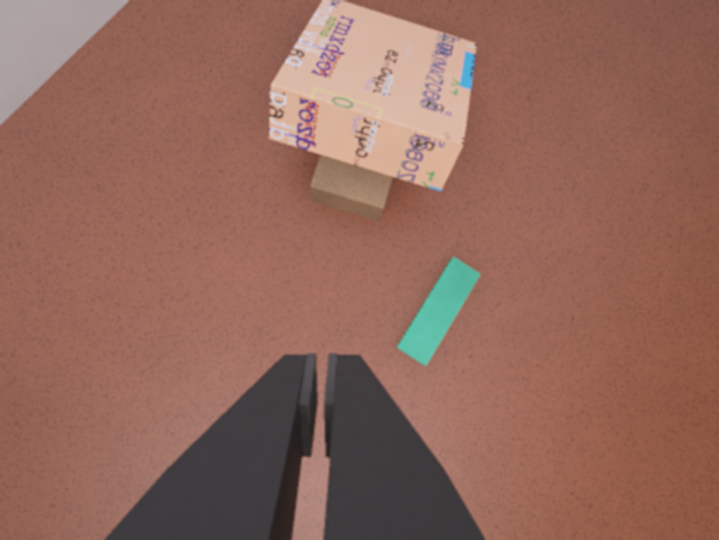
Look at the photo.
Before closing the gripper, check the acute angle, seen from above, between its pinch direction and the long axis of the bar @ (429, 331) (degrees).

57 degrees.

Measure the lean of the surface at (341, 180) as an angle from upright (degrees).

90 degrees.

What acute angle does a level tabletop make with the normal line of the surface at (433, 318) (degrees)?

90 degrees.

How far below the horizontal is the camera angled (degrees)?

80 degrees.

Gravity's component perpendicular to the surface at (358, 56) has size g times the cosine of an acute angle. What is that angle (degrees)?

25 degrees.

